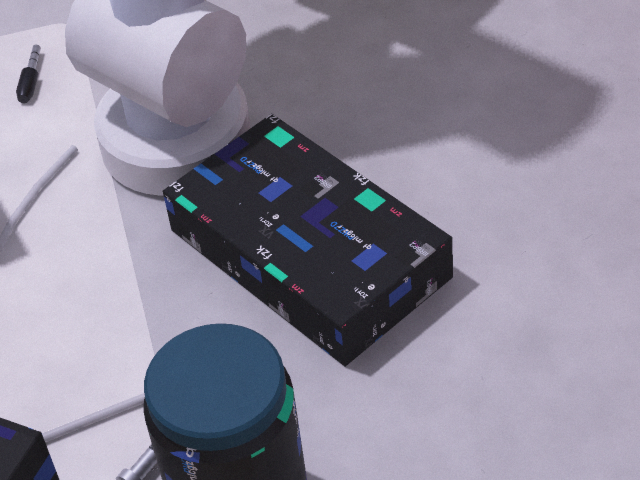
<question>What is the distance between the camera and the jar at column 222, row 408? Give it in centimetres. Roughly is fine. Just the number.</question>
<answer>74</answer>
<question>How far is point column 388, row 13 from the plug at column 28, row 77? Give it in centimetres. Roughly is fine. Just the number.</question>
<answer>28</answer>
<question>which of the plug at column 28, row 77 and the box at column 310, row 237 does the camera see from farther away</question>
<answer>plug</answer>
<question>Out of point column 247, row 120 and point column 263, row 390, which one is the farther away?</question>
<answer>point column 247, row 120</answer>
